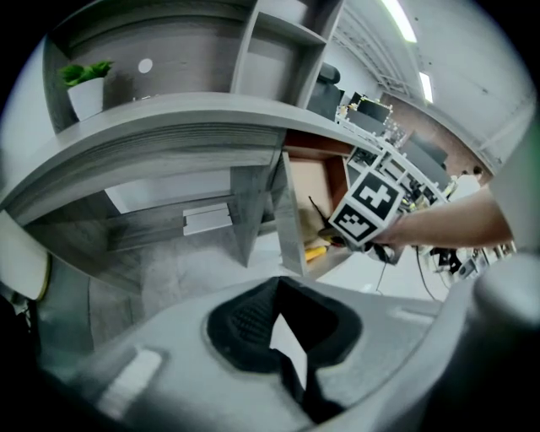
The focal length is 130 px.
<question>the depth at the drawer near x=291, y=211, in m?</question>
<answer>Its depth is about 0.209 meters.</answer>
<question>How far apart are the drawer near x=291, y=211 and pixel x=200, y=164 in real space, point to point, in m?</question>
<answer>roughly 0.152 meters</answer>
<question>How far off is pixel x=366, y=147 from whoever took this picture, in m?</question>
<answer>Roughly 0.198 meters.</answer>
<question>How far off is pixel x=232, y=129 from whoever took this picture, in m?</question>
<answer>0.132 meters or so.</answer>
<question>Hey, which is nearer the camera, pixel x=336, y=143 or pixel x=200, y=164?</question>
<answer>It looks like pixel x=200, y=164 is nearer.</answer>
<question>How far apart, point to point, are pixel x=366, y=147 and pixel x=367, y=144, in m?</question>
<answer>~0.005 meters</answer>
